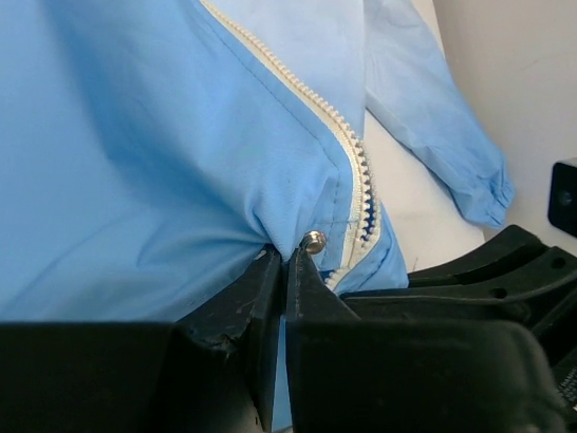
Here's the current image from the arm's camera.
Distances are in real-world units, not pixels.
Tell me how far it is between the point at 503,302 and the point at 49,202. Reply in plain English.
Best guess: 0.221 meters.
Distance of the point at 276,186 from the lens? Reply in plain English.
Approximately 0.139 meters.
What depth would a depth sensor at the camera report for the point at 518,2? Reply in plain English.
Close to 0.638 meters.
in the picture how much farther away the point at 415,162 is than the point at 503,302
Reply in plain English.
0.372 meters behind.
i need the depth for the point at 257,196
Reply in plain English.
Looks like 0.138 meters.
